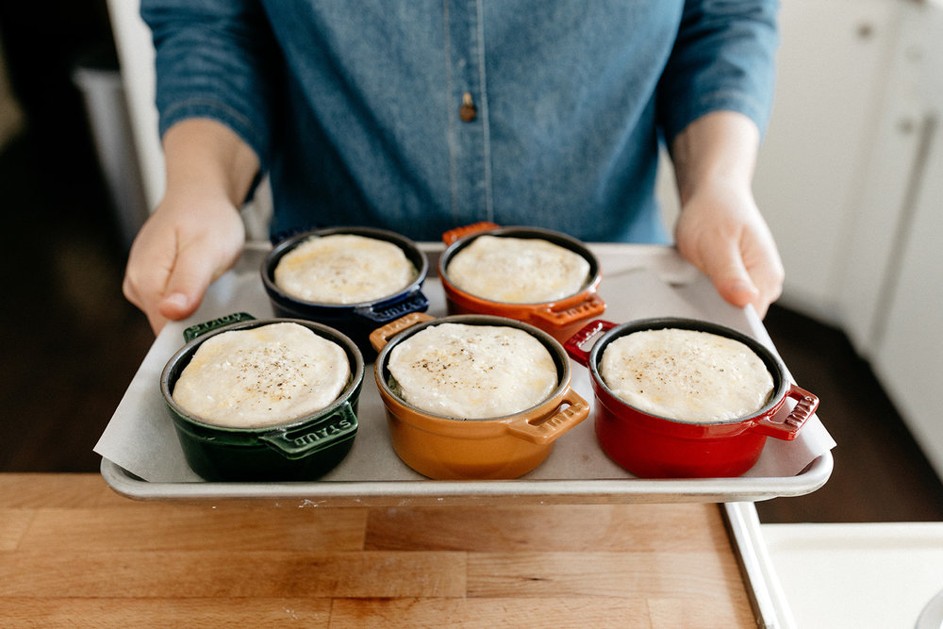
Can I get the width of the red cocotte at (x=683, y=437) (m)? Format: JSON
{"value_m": 0.107}
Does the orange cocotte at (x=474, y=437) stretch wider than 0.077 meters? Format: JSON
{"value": true}
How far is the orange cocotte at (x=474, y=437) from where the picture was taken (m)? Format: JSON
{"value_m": 0.555}
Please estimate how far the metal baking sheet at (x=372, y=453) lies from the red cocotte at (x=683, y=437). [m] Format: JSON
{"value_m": 0.171}
